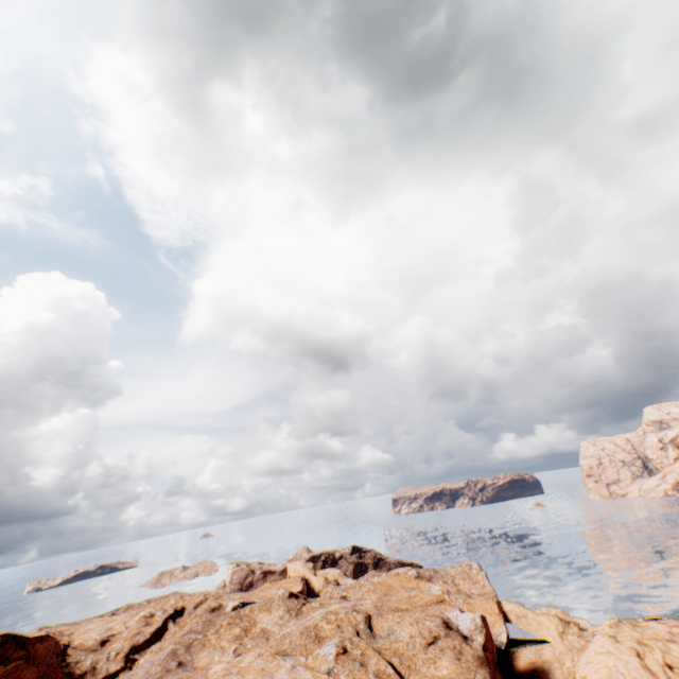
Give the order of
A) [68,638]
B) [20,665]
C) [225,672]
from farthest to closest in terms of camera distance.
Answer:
[68,638], [20,665], [225,672]

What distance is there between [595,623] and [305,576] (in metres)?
54.9

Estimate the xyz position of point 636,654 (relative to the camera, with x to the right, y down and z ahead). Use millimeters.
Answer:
(20185, 21412, 23109)

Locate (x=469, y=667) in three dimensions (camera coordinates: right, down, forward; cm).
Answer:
(1151, 2909, 3008)

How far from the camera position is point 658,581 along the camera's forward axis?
65562 mm

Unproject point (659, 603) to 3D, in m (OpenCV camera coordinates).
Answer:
(54.21, 44.68, 57.53)

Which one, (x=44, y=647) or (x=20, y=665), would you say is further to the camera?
(x=44, y=647)

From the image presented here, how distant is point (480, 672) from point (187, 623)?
164ft

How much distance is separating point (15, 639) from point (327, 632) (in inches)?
1304

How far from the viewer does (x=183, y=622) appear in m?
57.4

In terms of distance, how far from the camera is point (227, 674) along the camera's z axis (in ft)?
106

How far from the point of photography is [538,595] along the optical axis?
68000mm

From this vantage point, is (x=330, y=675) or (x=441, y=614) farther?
(x=441, y=614)

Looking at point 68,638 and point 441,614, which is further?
point 68,638

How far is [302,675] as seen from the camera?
3088 cm

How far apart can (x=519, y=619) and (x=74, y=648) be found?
6452 centimetres

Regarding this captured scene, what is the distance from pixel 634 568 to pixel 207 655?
289 ft

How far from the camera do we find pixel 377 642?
3616cm

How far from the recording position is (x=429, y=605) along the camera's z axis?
142 feet

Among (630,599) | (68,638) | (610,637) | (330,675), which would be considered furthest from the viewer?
(630,599)

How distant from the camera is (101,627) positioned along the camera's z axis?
5725cm

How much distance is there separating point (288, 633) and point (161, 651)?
51.0ft

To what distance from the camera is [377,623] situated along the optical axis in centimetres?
3866
